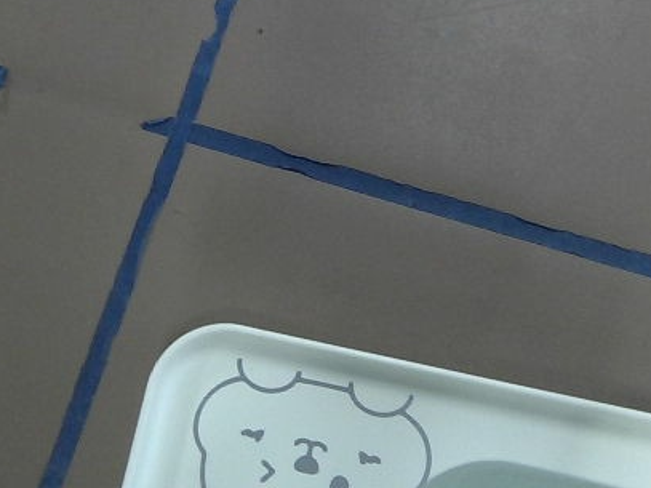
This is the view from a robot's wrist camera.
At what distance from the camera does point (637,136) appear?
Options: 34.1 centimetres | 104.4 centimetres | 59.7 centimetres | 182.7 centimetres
34.1 centimetres
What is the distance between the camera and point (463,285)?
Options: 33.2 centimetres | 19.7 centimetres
33.2 centimetres
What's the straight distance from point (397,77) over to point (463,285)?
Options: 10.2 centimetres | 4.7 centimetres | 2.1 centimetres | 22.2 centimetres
10.2 centimetres
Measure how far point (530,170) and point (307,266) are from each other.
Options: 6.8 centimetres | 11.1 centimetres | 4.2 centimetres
11.1 centimetres
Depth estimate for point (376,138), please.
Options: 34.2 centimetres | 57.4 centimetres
34.2 centimetres
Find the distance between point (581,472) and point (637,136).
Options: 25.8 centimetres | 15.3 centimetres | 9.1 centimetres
15.3 centimetres
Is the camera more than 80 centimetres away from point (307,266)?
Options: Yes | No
No
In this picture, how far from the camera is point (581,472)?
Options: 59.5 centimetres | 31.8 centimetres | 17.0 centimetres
31.8 centimetres
